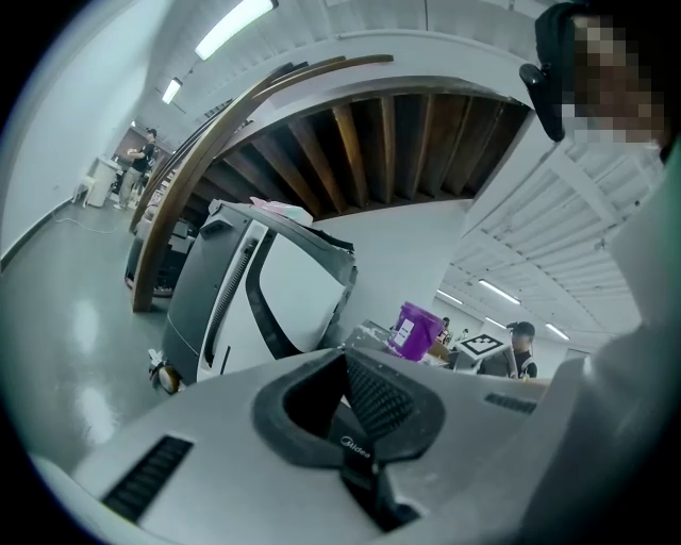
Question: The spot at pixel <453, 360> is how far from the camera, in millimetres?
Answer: About 187 millimetres from the camera.

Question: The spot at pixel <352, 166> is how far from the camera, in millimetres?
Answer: About 1147 millimetres from the camera.

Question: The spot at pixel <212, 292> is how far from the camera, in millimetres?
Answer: About 473 millimetres from the camera.

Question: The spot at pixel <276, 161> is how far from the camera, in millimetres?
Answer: About 1032 millimetres from the camera.

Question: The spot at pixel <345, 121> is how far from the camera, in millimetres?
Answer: About 789 millimetres from the camera.

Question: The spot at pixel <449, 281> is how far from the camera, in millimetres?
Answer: About 4303 millimetres from the camera.

